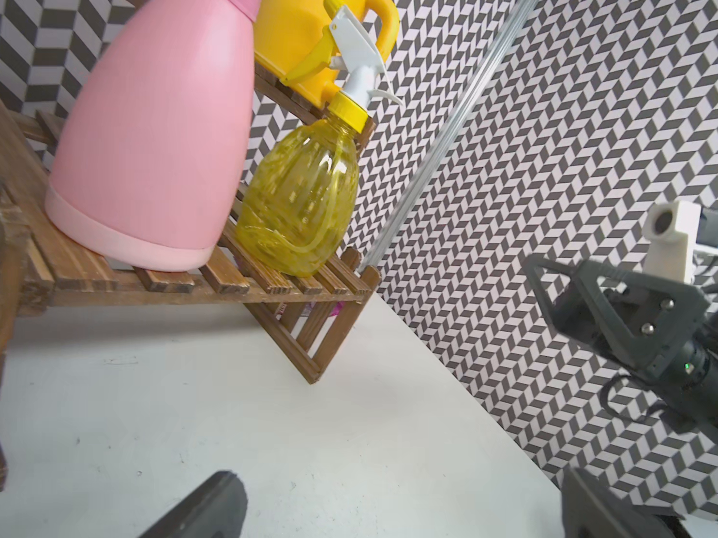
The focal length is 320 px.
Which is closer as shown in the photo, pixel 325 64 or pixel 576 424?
pixel 325 64

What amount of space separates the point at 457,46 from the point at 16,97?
761 mm

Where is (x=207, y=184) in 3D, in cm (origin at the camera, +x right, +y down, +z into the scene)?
(-8.4, -4.4, 18.9)

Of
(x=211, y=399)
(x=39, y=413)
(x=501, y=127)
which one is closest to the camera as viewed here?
(x=39, y=413)

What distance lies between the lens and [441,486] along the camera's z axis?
39.7cm

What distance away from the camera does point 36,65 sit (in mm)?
397

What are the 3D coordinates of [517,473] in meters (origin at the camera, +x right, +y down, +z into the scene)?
(0.272, 0.328, 0.521)

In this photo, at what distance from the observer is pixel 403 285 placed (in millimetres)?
893

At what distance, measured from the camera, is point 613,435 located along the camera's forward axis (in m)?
0.58

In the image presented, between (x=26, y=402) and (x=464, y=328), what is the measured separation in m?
0.74

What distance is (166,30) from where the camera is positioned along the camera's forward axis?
16.8cm

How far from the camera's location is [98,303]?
169 mm

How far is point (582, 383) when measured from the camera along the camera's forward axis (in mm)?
624

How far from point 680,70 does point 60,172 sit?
92.1cm

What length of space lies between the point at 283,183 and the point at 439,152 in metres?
0.68

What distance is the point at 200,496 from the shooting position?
77 mm

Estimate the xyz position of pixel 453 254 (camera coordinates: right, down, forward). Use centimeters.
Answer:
(24.6, -3.1, 82.5)

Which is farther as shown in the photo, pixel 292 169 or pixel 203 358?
pixel 203 358

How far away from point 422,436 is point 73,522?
0.39m

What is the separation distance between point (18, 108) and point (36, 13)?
0.10 metres

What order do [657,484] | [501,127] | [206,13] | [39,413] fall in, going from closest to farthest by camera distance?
[206,13]
[39,413]
[657,484]
[501,127]

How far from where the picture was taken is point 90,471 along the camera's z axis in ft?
0.73
